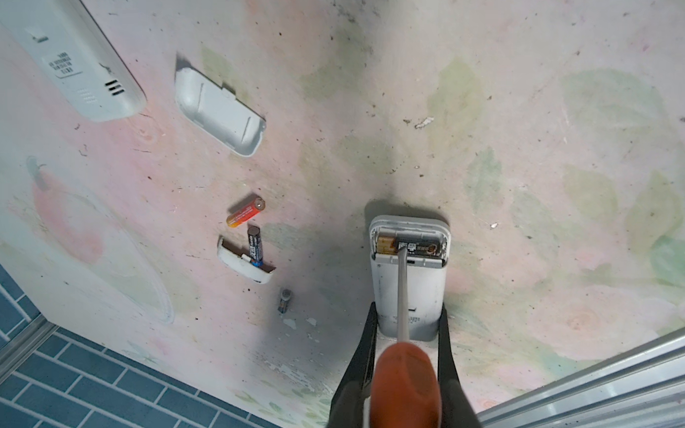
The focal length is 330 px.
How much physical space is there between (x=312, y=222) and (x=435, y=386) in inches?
7.61

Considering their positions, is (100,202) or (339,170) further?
(100,202)

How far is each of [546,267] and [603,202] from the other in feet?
0.197

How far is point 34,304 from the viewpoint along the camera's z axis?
2.446 ft

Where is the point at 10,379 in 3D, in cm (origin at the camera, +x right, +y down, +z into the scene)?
(-64.3, 30.4, 78.8)

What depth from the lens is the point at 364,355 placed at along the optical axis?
25.8 cm

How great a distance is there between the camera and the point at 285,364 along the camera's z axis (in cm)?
50.2

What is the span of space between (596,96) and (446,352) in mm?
192

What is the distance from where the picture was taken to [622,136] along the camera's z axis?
139mm

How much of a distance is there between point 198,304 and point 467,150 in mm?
402

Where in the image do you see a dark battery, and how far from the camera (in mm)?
[256, 245], 305 mm

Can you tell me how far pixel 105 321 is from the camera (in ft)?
2.166

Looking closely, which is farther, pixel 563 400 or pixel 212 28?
pixel 563 400

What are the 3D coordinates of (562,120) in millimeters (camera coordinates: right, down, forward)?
(108, -43, 147)

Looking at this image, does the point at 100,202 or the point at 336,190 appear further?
the point at 100,202

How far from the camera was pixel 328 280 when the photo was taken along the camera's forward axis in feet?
1.036

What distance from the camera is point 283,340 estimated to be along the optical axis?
447 millimetres

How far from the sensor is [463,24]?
14.1cm
